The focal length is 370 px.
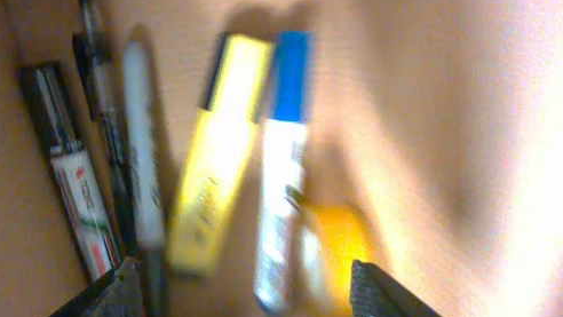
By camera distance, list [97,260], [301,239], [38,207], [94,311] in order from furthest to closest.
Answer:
1. [301,239]
2. [97,260]
3. [38,207]
4. [94,311]

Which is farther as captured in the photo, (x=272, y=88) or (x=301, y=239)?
(x=301, y=239)

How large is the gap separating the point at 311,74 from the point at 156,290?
4.95 inches

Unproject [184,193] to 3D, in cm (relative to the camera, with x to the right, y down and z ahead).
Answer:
(-4.3, 1.6, 16.2)

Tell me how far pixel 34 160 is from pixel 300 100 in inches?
4.45

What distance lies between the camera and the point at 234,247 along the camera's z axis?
7.37 inches

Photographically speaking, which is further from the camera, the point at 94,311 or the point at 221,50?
the point at 221,50

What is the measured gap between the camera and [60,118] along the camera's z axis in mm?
143

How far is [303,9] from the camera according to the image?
16.1cm

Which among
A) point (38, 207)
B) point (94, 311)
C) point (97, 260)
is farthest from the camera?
point (97, 260)

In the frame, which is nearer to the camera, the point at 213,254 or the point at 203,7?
the point at 203,7

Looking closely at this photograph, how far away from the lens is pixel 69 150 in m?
0.15

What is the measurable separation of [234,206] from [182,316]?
0.220 ft

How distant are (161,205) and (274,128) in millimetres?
63

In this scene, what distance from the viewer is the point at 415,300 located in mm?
75

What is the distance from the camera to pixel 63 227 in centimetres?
15.7

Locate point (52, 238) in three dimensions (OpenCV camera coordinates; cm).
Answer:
(-9.4, 3.3, 14.5)

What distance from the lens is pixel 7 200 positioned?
0.387ft

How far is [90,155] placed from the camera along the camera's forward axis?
15.9cm

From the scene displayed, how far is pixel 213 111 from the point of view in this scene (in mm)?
152

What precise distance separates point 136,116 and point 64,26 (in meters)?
0.05

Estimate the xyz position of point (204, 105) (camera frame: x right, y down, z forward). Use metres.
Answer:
(-0.033, -0.023, 0.156)
